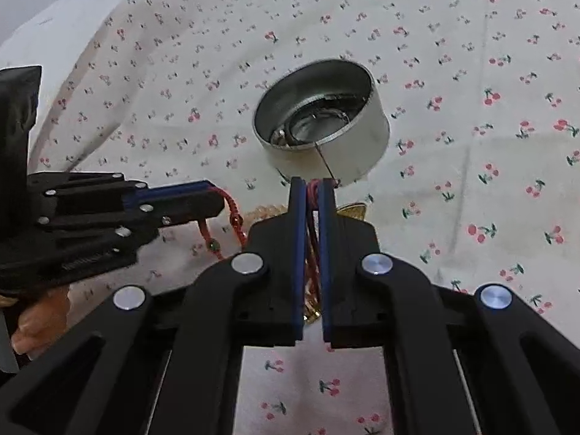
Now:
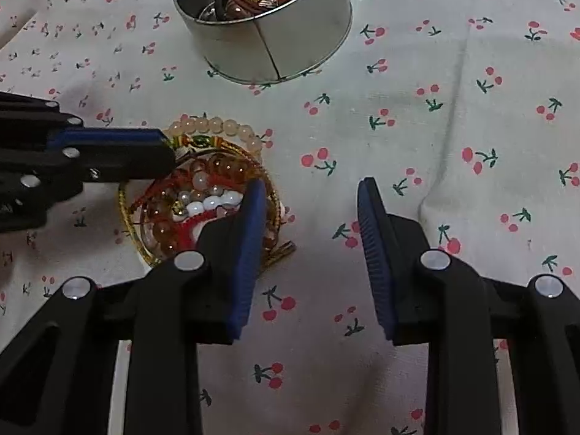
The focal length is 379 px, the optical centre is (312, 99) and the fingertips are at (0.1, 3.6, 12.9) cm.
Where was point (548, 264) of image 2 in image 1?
[533, 301]
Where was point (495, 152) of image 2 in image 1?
[494, 226]
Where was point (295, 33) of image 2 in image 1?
[346, 150]
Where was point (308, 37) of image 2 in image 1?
[356, 152]
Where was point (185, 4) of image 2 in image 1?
[262, 132]
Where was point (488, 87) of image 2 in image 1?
[488, 179]
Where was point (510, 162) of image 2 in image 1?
[506, 231]
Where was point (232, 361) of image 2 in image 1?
[303, 377]
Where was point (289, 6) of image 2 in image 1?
[343, 134]
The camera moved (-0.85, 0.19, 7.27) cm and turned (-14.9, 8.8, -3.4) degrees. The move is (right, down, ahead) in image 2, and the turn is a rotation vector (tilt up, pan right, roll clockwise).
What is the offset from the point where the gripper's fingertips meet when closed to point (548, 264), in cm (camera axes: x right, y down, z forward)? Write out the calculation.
Match in image 1: (533, 301)
Lens distortion: large, but it mostly cancels out here
Without the rotation = (533, 301) rotated by (14.9, -8.8, 3.4) degrees = (437, 188)
Disparity in x = 437 - 548 = -111 px
Pixels from centre = 437 - 312 = 125 px
Depth = (focal length * move right - pixels from centre * move ahead) / disparity = (379 * (-0.85) - 125 * 7.27) / (-111) = (-322.15 - 908.75) / (-111) = -1230.9 / (-111) = 11.1 cm
Right of the camera ~ 8.8 cm
Down from the camera ~ 6.2 cm
Offset = (right, down, depth) - fingertips = (8.8, 6.2, 11.1) - (0.1, 3.6, 12.9) = (8.7, 2.6, -1.8) cm
Between the fingers? no
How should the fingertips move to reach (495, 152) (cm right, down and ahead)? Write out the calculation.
Match in image 1: (494, 226)
Lens distortion: too large to triangulate
Depth ~ 15.2 cm
Right of the camera ~ 8.1 cm
Down from the camera ~ 2.4 cm
Offset = (right, down, depth) - fingertips = (8.1, 2.4, 15.2) - (0.1, 3.6, 12.9) = (8.0, -1.2, 2.3) cm
Between the fingers? no
